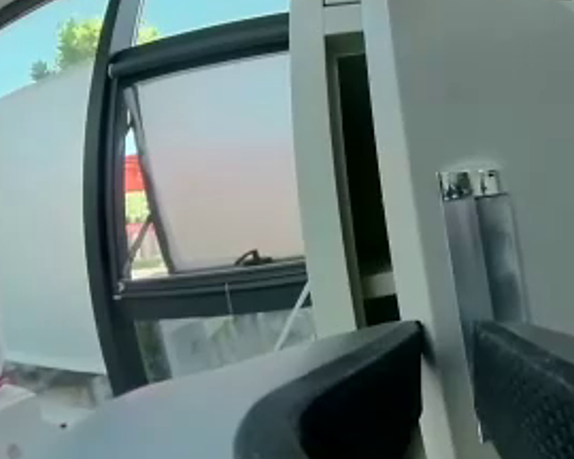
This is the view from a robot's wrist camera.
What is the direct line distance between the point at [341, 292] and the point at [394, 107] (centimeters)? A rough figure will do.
17 cm
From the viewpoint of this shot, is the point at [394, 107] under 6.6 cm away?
no
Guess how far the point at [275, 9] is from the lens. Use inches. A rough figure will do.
46 in
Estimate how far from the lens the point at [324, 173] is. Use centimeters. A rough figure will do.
25 cm
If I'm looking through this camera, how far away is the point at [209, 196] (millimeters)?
1326 mm
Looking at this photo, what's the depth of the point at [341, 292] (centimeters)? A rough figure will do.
25 cm
